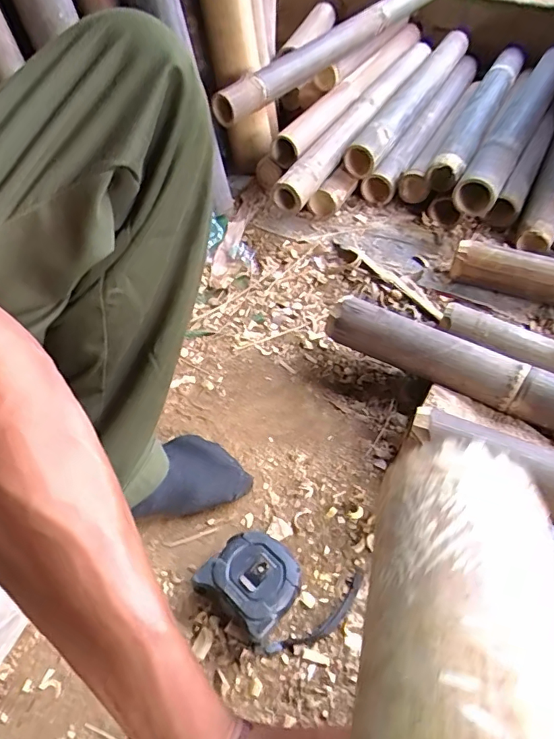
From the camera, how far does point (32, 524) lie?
0.736ft

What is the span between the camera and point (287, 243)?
2.733 ft

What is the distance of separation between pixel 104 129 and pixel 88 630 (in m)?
0.28

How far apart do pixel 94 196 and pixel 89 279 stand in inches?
2.96

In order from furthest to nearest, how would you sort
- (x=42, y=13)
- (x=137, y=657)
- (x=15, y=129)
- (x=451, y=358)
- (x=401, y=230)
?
(x=401, y=230) → (x=42, y=13) → (x=451, y=358) → (x=15, y=129) → (x=137, y=657)

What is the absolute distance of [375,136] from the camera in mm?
860

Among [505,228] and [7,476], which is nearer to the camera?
[7,476]

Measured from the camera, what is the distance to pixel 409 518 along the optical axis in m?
0.20

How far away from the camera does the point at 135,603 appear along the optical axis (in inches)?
8.95

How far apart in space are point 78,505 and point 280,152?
0.77 meters

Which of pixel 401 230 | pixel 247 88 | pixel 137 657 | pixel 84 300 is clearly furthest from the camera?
pixel 401 230

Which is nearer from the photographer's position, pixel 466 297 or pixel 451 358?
pixel 451 358

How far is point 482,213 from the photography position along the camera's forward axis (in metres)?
0.81

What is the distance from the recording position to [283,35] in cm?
111.9

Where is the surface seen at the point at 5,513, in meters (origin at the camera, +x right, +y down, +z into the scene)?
(-0.127, 0.067, 0.227)

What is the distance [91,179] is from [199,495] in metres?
0.33

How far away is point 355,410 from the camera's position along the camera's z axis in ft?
2.06

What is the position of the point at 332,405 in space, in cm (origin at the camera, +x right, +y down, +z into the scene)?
(7.2, 4.7, 63.3)

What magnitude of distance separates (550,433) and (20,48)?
860mm

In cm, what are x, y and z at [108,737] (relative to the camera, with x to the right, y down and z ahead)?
(-13.9, 30.3, 40.3)

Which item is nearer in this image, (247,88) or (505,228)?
(247,88)

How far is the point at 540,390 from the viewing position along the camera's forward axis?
561 millimetres

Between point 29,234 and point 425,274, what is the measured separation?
2.015 ft
